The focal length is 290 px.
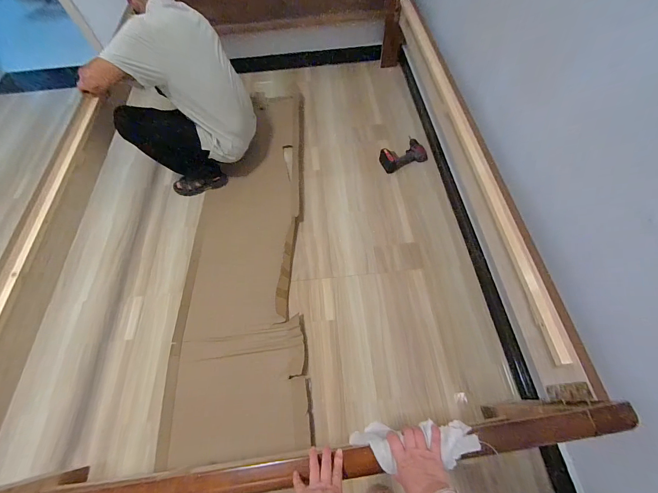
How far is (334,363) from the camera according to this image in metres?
1.090

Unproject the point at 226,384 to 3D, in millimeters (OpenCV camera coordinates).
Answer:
(-380, 510, 1056)

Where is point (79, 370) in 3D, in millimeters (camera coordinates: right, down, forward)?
(-988, 492, 1130)

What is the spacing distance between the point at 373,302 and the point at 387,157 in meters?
0.814

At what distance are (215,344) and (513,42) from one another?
1.464 m

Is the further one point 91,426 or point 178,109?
point 178,109

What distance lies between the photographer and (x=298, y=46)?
80.04 inches

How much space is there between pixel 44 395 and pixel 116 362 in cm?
27.9

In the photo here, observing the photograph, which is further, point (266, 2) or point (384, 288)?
point (266, 2)

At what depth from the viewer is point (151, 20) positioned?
104.2 cm

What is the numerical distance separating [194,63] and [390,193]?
1044 mm

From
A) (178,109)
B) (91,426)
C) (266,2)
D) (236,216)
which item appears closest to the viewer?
(91,426)

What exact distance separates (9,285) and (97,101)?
2.573ft

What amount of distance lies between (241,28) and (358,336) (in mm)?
1952

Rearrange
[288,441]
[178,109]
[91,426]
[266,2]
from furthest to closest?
[266,2] > [178,109] > [91,426] > [288,441]

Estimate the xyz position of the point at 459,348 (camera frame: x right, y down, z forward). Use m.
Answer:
(0.537, 0.417, 1.171)

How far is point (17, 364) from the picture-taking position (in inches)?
32.31

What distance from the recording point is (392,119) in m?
1.907

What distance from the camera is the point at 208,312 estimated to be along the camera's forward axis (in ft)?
3.907

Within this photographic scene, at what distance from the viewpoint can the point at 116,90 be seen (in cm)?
129.0

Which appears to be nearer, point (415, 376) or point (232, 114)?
point (415, 376)

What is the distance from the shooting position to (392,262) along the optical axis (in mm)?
1303

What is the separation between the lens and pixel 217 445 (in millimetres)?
957
